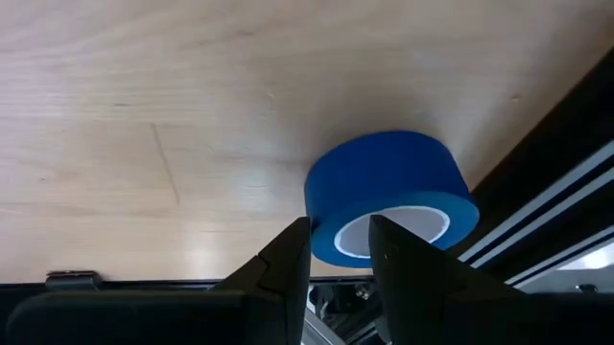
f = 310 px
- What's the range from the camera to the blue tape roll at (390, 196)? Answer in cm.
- 9.1 cm
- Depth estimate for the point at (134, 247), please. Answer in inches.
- 7.1 in
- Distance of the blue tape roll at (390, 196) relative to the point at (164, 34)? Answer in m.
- 0.074 m
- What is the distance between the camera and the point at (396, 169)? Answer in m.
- 0.096 m
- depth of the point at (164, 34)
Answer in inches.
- 2.9 in
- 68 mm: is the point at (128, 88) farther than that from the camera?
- yes
